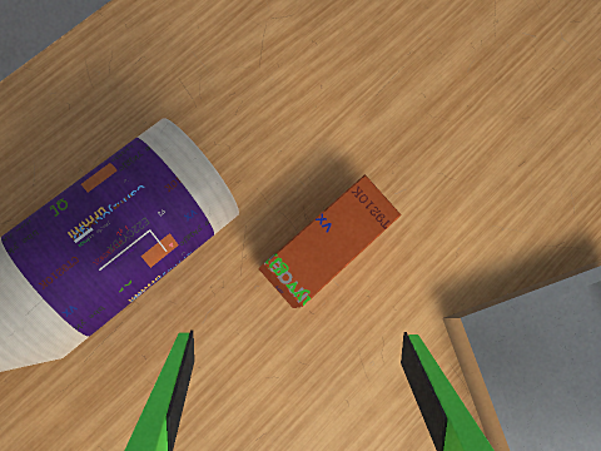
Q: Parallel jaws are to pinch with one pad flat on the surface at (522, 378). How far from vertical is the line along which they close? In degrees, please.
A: 0
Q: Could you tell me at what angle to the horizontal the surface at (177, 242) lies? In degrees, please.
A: 55
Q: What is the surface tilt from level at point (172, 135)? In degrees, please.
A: 28
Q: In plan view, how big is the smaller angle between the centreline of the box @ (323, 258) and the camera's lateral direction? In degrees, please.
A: 42
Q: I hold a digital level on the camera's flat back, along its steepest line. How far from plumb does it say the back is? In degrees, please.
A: 75
